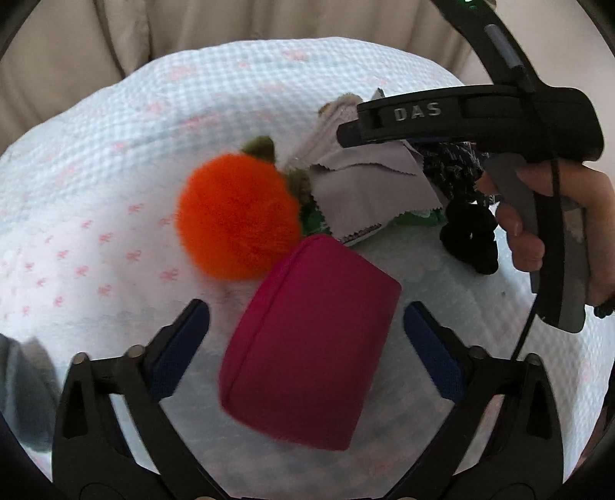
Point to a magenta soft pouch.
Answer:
[311, 346]

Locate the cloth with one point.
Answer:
[365, 189]

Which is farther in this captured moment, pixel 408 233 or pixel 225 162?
pixel 408 233

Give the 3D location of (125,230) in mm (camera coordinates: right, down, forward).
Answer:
(-149, -8, 153)

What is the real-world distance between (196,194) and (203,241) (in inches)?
1.05

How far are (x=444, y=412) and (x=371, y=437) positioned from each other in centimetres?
6.0

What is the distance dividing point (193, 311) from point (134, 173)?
7.33 inches

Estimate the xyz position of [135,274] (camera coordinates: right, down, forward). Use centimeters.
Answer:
(-12.0, 2.5, 13.4)

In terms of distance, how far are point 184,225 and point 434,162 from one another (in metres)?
0.227

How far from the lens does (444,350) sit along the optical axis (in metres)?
0.070

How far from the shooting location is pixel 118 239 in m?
0.147

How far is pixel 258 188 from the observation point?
129 mm

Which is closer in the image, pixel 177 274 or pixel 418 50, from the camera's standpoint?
pixel 177 274

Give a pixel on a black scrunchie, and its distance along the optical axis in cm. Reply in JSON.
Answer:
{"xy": [469, 239], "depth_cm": 18.1}

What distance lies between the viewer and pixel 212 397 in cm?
10.5

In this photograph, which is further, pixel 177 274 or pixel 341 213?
pixel 341 213

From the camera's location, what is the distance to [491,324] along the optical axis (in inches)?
5.93

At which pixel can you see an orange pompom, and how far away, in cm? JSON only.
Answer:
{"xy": [238, 215], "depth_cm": 12.4}

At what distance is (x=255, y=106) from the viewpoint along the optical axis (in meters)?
0.270

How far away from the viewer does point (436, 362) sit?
74 millimetres

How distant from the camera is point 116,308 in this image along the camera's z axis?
4.65 inches
